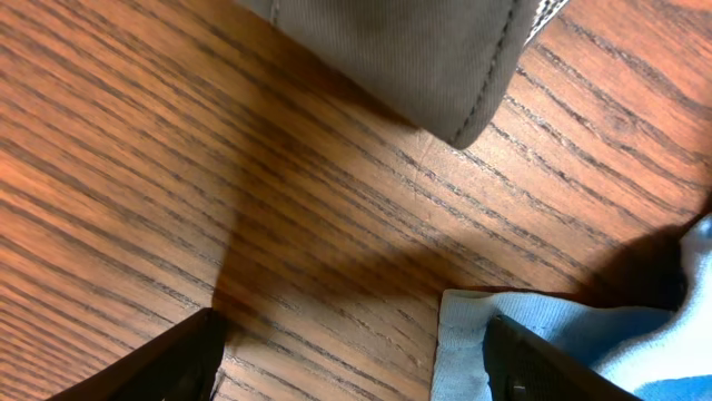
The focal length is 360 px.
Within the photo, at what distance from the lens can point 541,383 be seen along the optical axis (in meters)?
0.070

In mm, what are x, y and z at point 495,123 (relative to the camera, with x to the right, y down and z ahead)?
(33, -19, 86)

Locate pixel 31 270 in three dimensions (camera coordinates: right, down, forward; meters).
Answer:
(-0.086, 0.018, 0.094)

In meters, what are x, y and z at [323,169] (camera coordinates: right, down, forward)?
(-0.008, -0.008, 0.088)

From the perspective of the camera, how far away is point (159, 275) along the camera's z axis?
0.095 meters

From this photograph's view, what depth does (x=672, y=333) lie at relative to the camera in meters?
0.082

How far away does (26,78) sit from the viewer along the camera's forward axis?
0.084 metres

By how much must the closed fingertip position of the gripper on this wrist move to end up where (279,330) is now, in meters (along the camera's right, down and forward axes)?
(-0.020, 0.001, 0.003)

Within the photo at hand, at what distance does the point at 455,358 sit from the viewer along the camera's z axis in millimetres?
99

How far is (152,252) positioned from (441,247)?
75mm

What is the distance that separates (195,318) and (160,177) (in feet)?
0.116

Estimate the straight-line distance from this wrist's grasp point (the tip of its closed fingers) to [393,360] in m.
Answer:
0.016

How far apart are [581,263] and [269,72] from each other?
92mm

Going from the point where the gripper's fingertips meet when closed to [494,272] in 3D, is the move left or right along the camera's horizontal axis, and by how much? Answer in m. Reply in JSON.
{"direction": "right", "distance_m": 0.037}

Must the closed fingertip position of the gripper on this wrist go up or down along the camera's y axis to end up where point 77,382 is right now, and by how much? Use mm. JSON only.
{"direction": "down", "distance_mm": 18}

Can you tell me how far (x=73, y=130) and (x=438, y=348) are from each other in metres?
0.108

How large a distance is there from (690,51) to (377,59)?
7.6cm

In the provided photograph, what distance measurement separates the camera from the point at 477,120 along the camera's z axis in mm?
61

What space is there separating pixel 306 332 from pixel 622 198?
0.089 m

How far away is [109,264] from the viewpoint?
0.094 metres

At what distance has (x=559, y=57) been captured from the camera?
0.272ft

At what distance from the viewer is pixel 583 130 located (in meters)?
0.086
